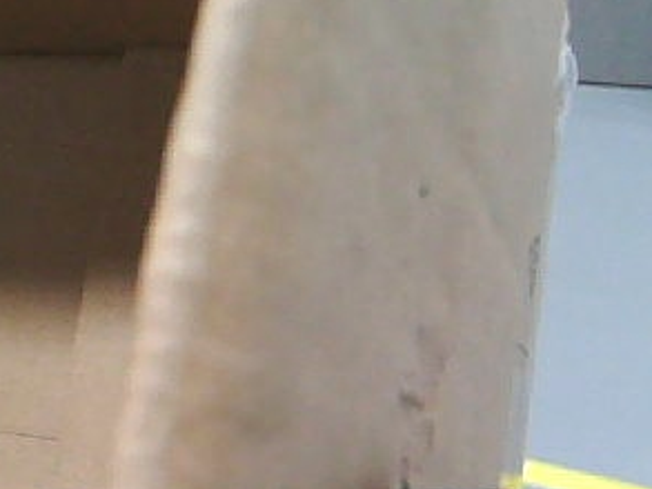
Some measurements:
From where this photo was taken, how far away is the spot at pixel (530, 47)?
about 19.7 centimetres

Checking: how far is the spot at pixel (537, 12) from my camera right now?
about 20.2 centimetres

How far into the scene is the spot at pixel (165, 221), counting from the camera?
about 8.0 centimetres

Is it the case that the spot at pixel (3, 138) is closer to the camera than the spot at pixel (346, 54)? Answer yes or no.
no

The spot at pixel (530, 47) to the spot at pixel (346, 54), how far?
about 10.7 centimetres

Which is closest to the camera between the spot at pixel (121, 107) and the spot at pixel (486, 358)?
the spot at pixel (486, 358)

